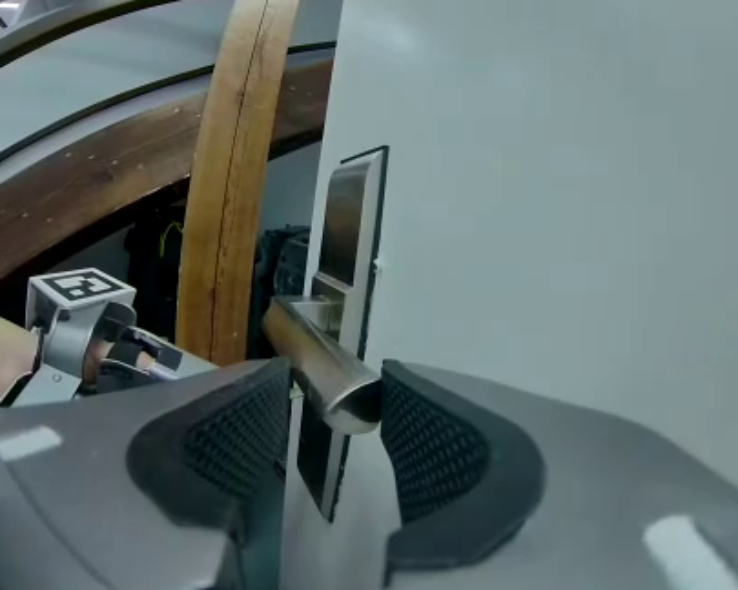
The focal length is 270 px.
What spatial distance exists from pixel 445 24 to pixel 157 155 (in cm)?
68.5

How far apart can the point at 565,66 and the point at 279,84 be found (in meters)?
0.621

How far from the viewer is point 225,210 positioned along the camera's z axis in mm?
498

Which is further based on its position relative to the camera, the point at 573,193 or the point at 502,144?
the point at 502,144

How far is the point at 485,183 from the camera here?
0.375ft

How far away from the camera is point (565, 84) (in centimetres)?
7.5

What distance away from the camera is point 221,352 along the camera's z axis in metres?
0.570

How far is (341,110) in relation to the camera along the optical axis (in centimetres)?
23.3

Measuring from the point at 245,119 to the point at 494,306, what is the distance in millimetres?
595

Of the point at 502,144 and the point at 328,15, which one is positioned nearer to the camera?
the point at 502,144

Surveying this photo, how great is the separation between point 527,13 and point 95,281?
0.332 meters

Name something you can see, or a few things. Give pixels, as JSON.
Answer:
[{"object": "pale door", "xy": [636, 223]}, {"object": "door handle", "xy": [319, 363]}]

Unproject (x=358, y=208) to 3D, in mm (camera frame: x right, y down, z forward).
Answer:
(-7, -61, 189)

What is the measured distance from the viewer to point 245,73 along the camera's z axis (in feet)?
1.406

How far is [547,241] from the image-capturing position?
0.308 feet

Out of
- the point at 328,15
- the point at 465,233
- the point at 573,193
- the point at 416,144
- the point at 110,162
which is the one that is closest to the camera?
the point at 573,193

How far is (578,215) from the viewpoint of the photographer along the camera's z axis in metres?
0.083

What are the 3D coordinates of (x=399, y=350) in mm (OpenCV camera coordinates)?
(19, 34, 170)
